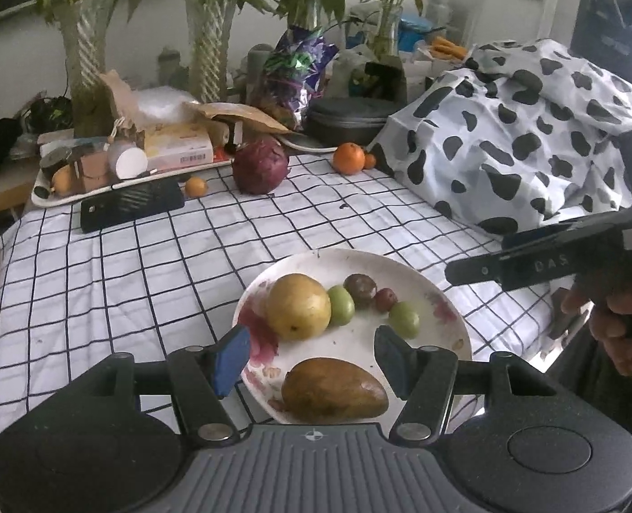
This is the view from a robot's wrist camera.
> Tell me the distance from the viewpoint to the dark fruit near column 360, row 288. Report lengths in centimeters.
30.9
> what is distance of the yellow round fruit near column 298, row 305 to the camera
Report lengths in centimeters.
24.9
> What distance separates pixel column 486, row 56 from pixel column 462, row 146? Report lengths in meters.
0.360
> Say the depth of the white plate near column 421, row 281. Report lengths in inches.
12.7
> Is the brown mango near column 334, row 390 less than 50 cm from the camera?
Yes.
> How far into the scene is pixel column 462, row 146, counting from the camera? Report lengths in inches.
20.7
